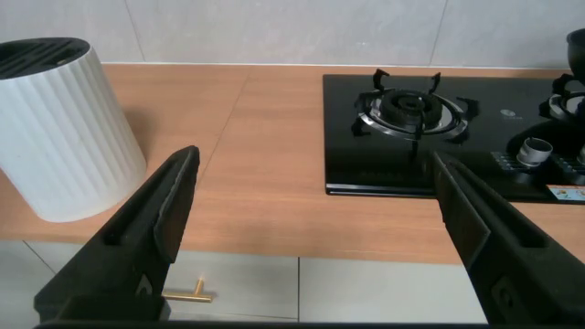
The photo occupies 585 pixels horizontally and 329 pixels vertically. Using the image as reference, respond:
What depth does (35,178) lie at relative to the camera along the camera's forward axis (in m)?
0.348

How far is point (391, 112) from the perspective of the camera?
0.545 meters

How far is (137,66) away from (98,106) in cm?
47.0

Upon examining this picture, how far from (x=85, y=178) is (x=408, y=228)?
417mm

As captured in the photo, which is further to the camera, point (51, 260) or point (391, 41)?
point (391, 41)

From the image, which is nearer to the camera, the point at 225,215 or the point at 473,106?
the point at 225,215

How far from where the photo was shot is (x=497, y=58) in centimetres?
75.2

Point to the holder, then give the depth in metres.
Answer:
(64,128), 0.353 metres

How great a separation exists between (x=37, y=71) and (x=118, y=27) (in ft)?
1.817

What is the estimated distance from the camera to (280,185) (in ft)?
1.405

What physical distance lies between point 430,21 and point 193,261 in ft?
2.372

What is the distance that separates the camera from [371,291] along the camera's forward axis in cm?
43.5

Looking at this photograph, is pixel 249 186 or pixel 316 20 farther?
pixel 316 20

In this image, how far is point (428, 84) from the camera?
0.657 metres

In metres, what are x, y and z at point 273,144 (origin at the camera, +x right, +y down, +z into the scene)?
(-0.029, -0.030, 0.501)

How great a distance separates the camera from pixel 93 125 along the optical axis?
0.385m

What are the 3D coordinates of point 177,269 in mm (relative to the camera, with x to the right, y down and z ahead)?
(-157, 147, 416)

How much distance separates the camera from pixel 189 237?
0.365 meters
